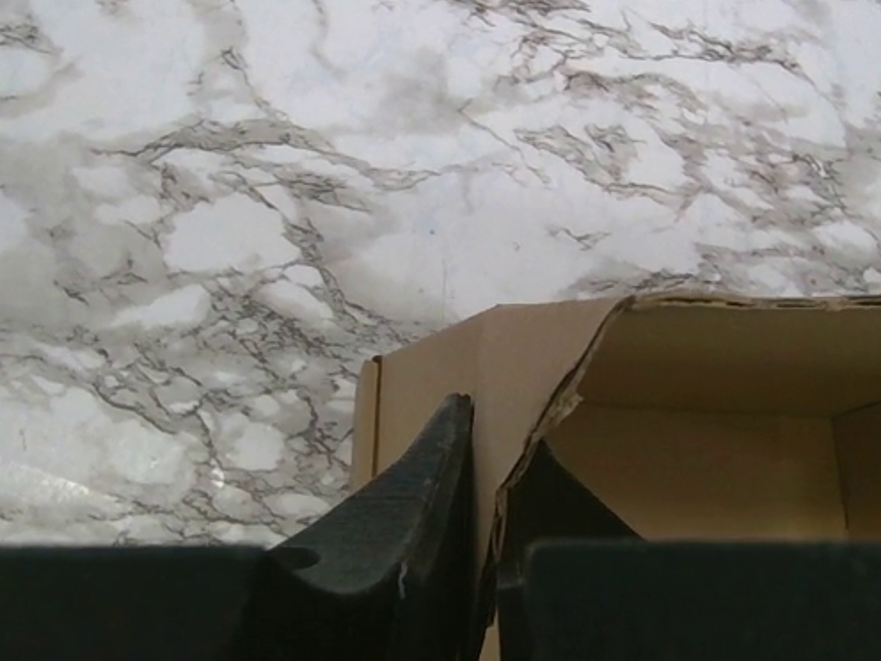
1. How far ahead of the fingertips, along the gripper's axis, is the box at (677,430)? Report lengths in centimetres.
10.4 centimetres
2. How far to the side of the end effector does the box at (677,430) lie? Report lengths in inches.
Right by 3.1 inches
